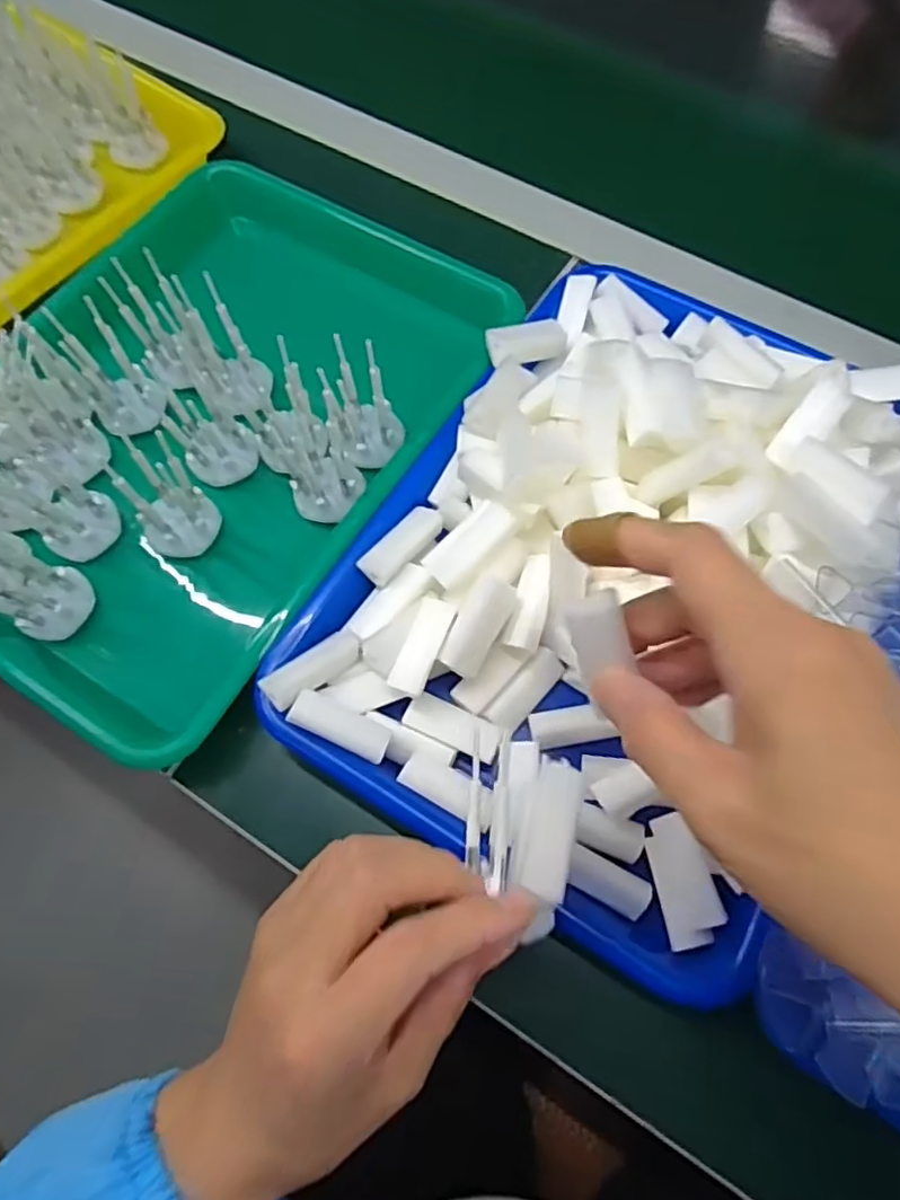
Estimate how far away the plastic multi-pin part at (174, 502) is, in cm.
36.0
